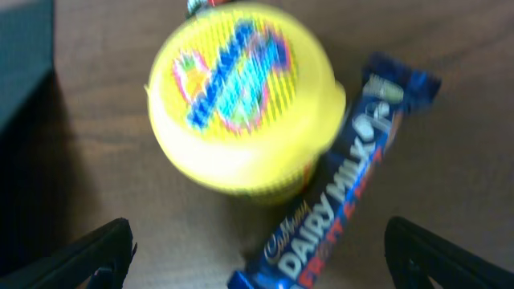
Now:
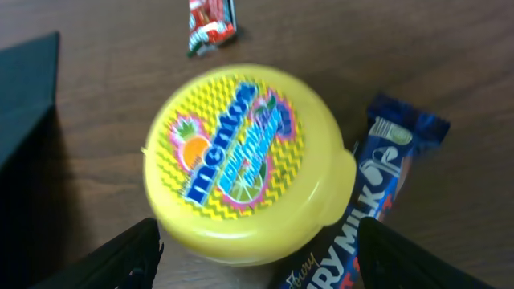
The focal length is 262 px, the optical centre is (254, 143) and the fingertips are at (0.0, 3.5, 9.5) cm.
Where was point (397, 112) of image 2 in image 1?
[391, 72]
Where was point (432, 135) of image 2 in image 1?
[423, 92]
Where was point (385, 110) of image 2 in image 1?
[379, 68]
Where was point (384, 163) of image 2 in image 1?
[376, 117]
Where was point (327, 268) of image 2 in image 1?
[318, 213]
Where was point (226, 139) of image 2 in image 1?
[224, 69]
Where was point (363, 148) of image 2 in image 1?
[357, 104]
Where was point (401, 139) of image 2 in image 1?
[393, 97]
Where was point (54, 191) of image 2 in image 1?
[57, 152]
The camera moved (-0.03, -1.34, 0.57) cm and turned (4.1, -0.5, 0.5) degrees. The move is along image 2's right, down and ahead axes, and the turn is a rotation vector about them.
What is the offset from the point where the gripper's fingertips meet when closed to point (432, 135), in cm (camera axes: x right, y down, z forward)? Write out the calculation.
Match in image 1: (423, 92)
Lens distortion: small
Corrected for the turn = (423, 92) rotated by (-4.1, 0.5, -0.5) degrees = (424, 110)
Parallax in y = 110 - 135 = -25 px
Pixels from centre = 110 - 143 = -33 px
Depth = (focal length * move down - pixels from centre * move ahead) / parallax = (262 * (-1.34) - (-33) * 0.57) / (-25) = (-351.08 - (-18.81)) / (-25) = -332.27 / (-25) = 13.3 cm
Right of the camera ~ 9.2 cm
Down from the camera ~ -0.4 cm
From the fingertips = (right, down, depth) - fingertips = (9.2, -0.4, 13.3) - (0.0, 3.5, 9.5) = (9.2, -3.9, 3.8) cm
If I closed now, would that point be between the fingertips? no
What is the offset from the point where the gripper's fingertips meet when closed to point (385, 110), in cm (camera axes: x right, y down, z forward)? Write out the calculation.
Match in image 1: (379, 68)
Lens distortion: small
Corrected for the turn = (379, 68) rotated by (-4.1, 0.5, -0.5) degrees = (379, 87)
Parallax in y = 87 - 110 = -23 px
Pixels from centre = 87 - 143 = -56 px
Depth = (focal length * move down - pixels from centre * move ahead) / parallax = (262 * (-1.34) - (-56) * 0.57) / (-23) = (-351.08 - (-31.92)) / (-23) = -319.16 / (-23) = 13.9 cm
Right of the camera = (x - centre x) * depth / focal length = (385 - 254) * 13.9 / 262 = 7.0 cm
Down from the camera = (y - centre y) * depth / focal length = (110 - 143) * 13.9 / 262 = -1.8 cm
From the fingertips = (right, down, depth) - fingertips = (7.0, -1.8, 13.9) - (0.0, 3.5, 9.5) = (7.0, -5.3, 4.4) cm
If I closed now, would that point be between the fingertips? no
